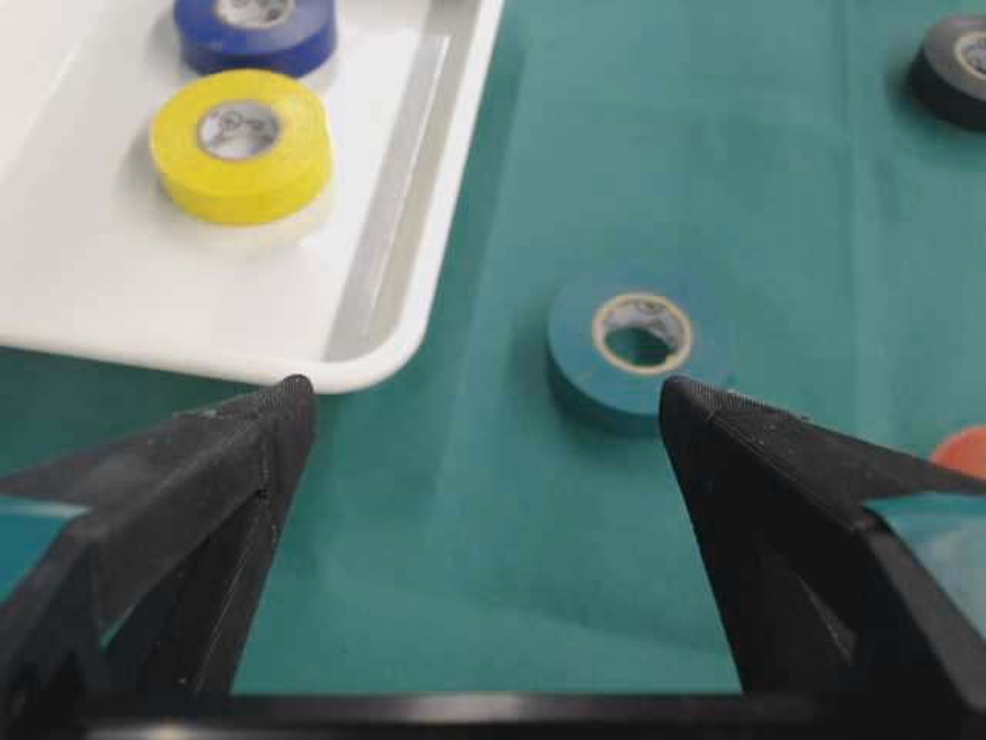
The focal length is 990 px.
- check: width of the yellow roll at (241,150) < 34 millimetres?
= No.
- check: width of the teal tape roll at (610,386) < 30 millimetres?
= No.
